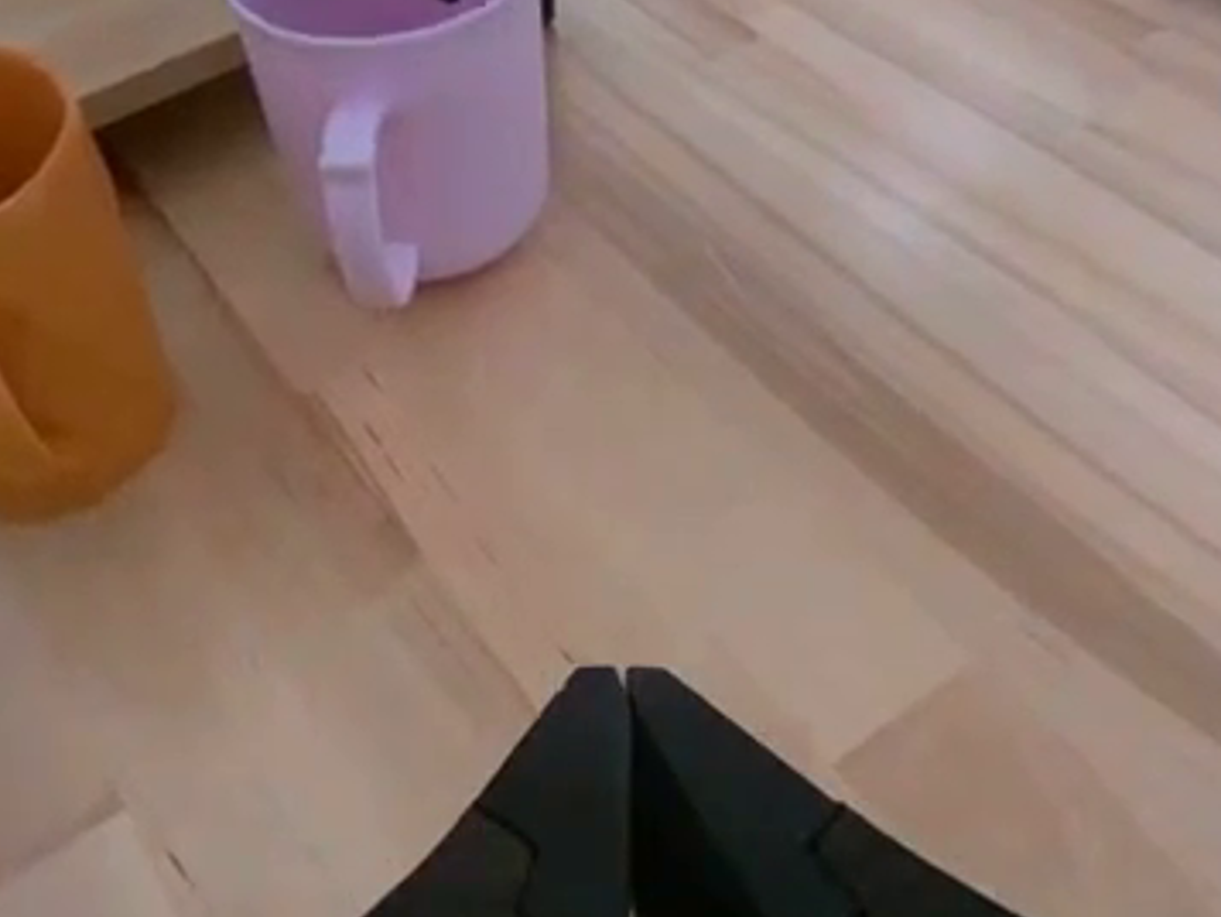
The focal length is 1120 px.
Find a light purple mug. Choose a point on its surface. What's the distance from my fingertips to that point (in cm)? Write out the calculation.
Where the fingertips would meet: at (637, 713), depth ≈ 10.9 cm
Light purple mug: at (405, 94), depth ≈ 29.1 cm
Ahead = object depth - fingertip depth = 29.1 - 10.9 = 18.2 cm
Right of the fingertips ≈ -4.3 cm
Down from the fingertips ≈ -13.1 cm
Distance = √(ahead² + right² + down²) = √(18.2² + (-4.3)² + (-13.1)²) = 22.8 cm
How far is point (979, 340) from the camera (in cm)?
32.7
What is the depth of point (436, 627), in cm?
28.1
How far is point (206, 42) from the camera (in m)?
0.37
